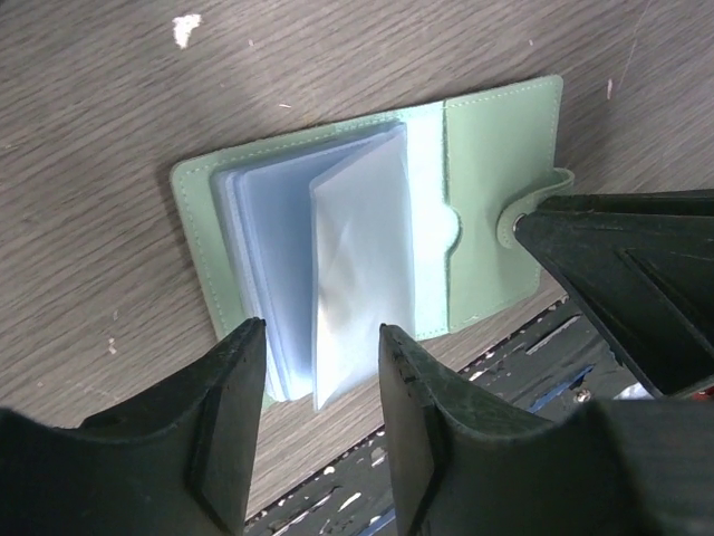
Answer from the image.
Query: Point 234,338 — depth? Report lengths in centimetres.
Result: 12.2 centimetres.
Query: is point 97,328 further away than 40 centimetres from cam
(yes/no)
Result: No.
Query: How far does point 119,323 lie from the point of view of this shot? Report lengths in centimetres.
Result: 16.0 centimetres.
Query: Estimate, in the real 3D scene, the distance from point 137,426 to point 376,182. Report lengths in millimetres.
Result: 131 millimetres.
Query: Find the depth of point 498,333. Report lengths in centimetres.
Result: 25.3 centimetres.
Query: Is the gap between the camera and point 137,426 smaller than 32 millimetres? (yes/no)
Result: No.
